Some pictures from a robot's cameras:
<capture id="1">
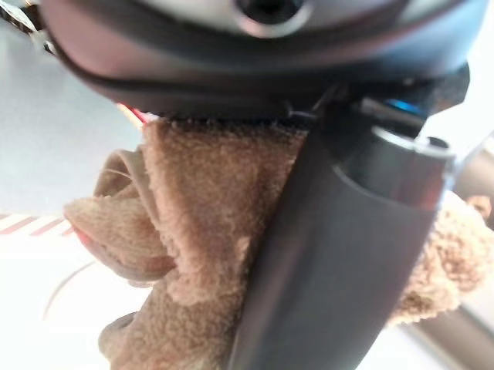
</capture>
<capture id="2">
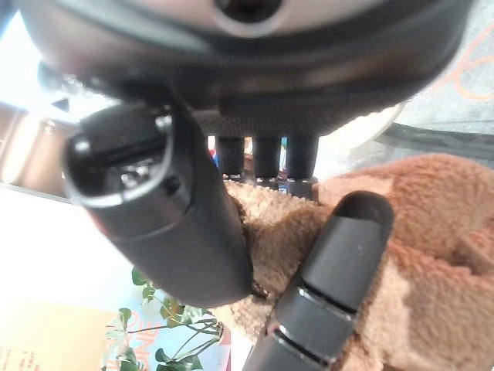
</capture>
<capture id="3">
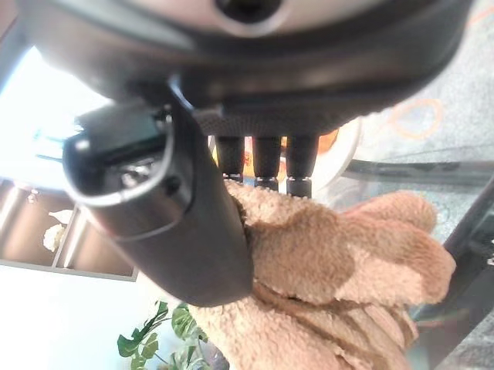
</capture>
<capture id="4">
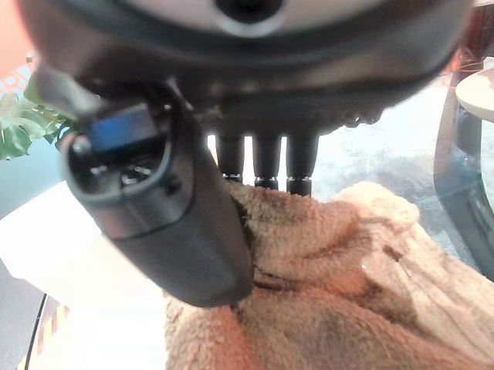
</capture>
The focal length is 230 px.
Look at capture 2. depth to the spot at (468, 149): 535 mm
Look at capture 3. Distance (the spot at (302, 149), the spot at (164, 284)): 91 mm
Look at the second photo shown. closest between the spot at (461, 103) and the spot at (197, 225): The spot at (197, 225)
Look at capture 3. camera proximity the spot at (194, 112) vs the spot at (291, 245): The spot at (194, 112)
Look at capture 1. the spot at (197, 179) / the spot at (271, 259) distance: 36 mm
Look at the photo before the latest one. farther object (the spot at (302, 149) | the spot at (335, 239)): The spot at (302, 149)
